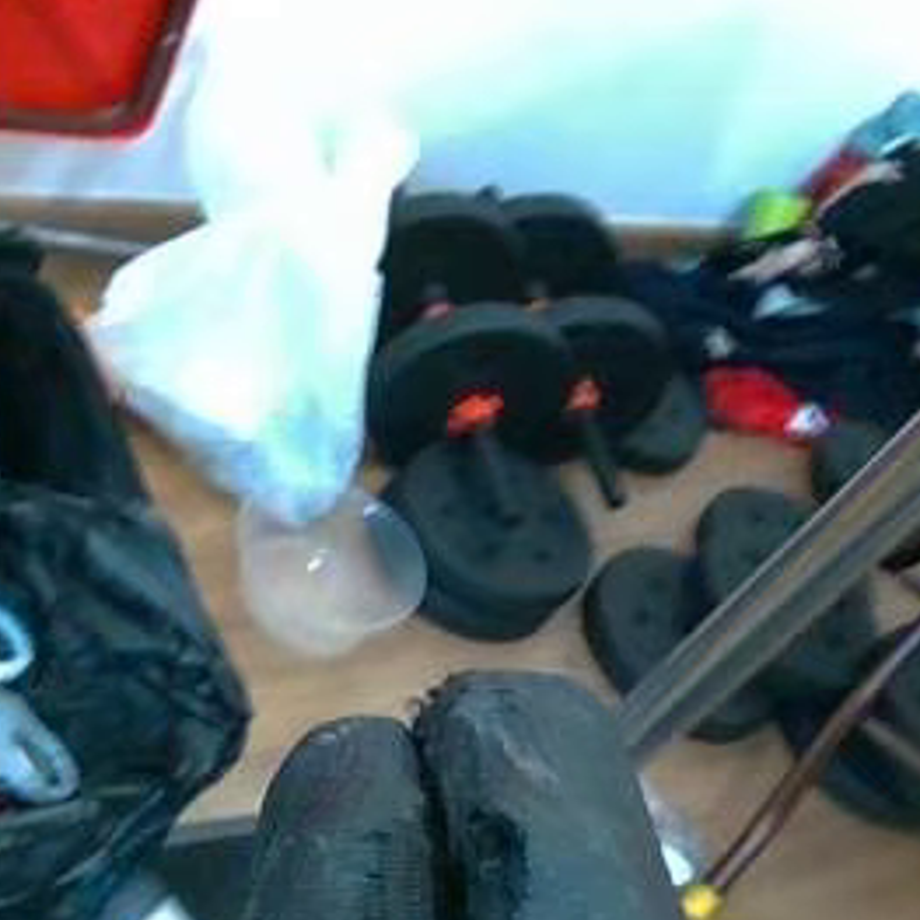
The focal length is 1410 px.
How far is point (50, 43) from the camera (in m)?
1.067
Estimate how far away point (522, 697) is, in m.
0.093
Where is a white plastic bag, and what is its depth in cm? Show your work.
Pixel: (232, 330)
Endpoints: (193, 458), (353, 116)
Size in pixels = √((353 - 193)² + (458 - 116)²) = 378 px
Actual size ≈ 31.4 cm
Depth = focal length · actual size / size in pixels = 1410 · 31.4 / 378 = 117.1 cm
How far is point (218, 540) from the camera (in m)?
1.153
